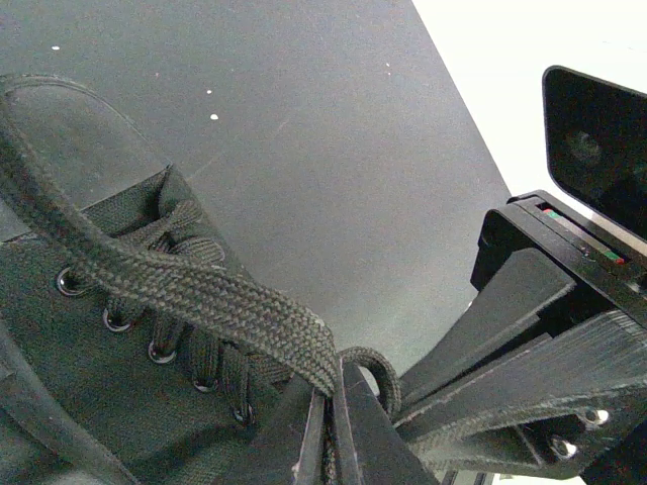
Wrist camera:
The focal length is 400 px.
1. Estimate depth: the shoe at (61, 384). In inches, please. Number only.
4.4
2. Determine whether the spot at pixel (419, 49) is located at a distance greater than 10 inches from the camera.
yes
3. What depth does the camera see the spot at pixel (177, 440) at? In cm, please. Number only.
12.0
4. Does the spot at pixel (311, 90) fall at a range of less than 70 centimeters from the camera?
yes
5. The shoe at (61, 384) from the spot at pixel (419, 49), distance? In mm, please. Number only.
580
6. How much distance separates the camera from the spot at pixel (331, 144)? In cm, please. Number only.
30.9
